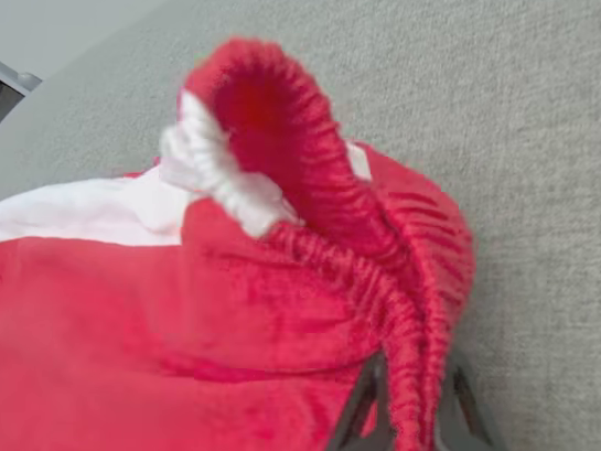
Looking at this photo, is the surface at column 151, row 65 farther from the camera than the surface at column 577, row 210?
yes
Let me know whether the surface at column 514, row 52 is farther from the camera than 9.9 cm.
yes
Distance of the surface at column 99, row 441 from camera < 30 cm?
yes
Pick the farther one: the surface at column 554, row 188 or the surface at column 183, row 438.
The surface at column 183, row 438, by depth.
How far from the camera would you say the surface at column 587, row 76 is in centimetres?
12.7 cm.
